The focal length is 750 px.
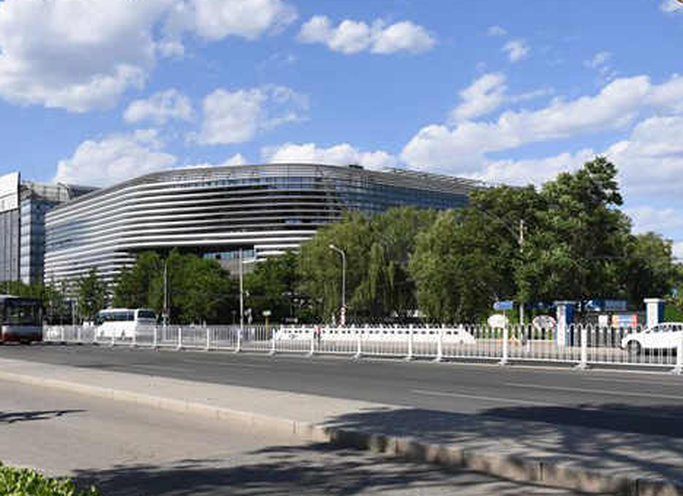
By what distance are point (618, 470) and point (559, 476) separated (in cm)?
54

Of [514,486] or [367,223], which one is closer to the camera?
[514,486]

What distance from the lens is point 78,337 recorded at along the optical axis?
54.5m

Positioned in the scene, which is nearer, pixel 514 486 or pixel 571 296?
pixel 514 486

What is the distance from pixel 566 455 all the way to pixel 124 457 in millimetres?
4986

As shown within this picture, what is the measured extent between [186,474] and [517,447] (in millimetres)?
3595

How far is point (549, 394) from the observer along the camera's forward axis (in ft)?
49.9

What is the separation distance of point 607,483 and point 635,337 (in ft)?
77.6

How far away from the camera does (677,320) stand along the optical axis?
4343 cm

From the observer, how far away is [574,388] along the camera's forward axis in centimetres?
1660

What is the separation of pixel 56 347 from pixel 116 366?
2206 cm

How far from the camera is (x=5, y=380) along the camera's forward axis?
2011 centimetres

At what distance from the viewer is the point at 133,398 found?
14329 mm

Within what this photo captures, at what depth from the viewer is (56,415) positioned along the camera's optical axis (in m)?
12.8

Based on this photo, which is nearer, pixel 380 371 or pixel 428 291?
pixel 380 371

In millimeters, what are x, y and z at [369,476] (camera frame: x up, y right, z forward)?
(-2339, 291, 7583)

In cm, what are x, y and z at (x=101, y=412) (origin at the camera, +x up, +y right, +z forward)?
(-290, -424, 1313)

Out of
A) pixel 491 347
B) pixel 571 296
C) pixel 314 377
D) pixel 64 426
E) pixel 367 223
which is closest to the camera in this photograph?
pixel 64 426

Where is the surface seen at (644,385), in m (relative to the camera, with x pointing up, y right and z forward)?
(-3.26, 7.14, 17.49)

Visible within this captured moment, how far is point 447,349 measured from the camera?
30.3 m

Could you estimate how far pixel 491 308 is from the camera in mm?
56205

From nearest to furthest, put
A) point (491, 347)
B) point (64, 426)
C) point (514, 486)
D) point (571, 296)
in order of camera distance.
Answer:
point (514, 486), point (64, 426), point (491, 347), point (571, 296)

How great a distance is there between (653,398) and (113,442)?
1014 cm
